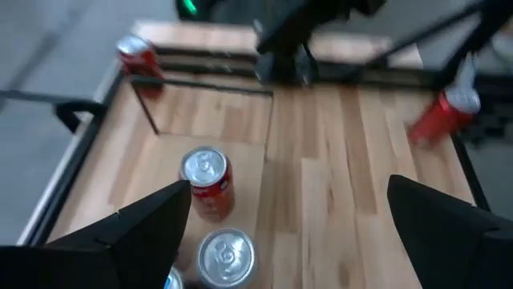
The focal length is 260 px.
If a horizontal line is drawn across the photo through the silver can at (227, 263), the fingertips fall above it.
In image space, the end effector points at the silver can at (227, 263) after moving down.
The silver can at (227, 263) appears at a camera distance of 241 millimetres.
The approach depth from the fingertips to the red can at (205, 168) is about 177 millimetres.
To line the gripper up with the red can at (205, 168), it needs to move 71 millimetres left.
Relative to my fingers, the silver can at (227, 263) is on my left.
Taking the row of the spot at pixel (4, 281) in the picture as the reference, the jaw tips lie above it.
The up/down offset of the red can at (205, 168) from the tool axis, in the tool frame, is 71 millimetres down.
